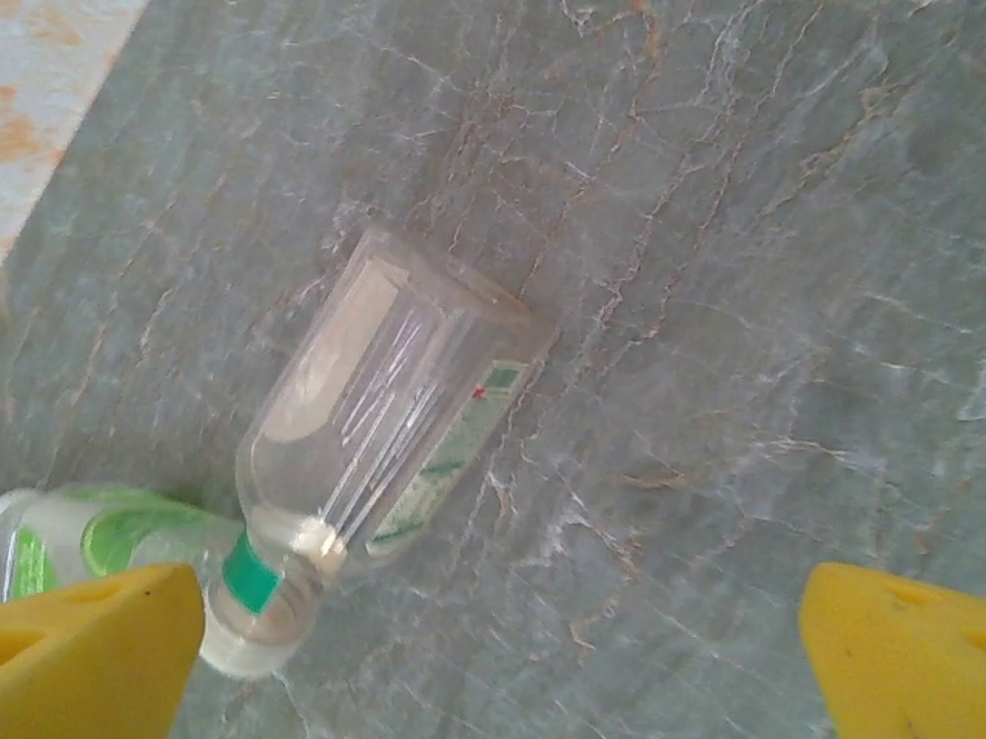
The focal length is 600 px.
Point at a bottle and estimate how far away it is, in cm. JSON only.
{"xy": [419, 353], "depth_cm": 16.9}
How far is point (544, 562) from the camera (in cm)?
20.4
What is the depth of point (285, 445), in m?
0.19
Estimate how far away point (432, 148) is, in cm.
23.9
